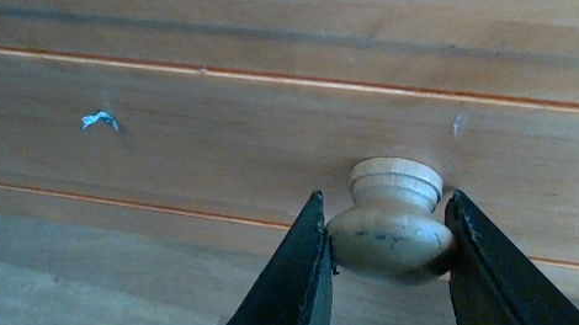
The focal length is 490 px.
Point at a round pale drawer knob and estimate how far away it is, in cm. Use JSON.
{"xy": [392, 223], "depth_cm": 8.2}
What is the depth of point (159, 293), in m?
0.407
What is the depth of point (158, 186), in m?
0.133
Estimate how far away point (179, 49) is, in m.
0.078
